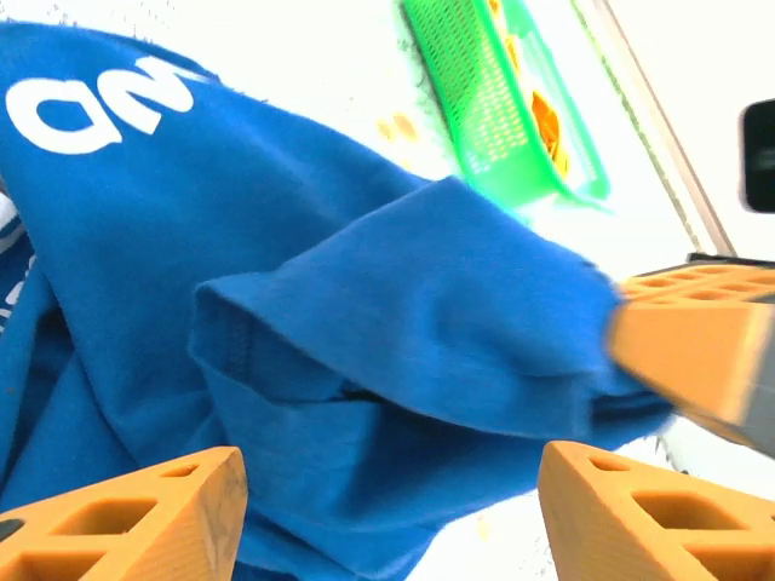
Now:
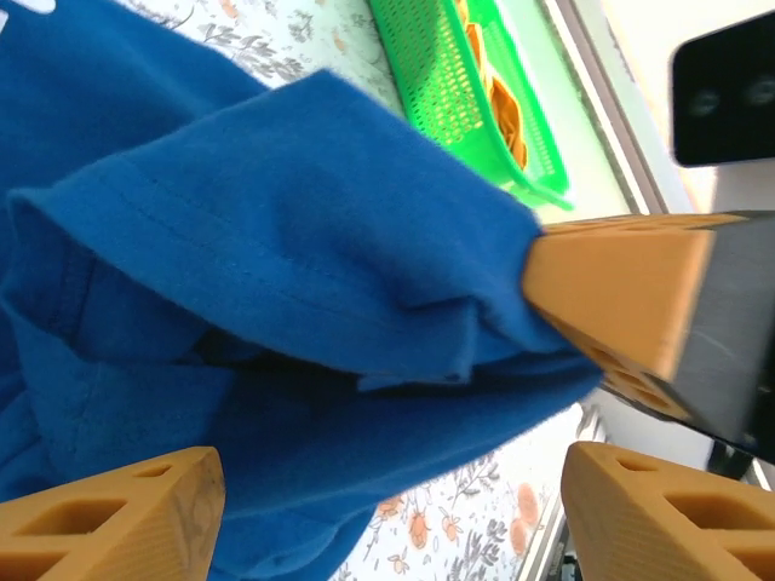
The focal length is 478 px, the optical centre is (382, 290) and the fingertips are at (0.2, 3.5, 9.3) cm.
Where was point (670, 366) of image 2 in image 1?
[736, 412]
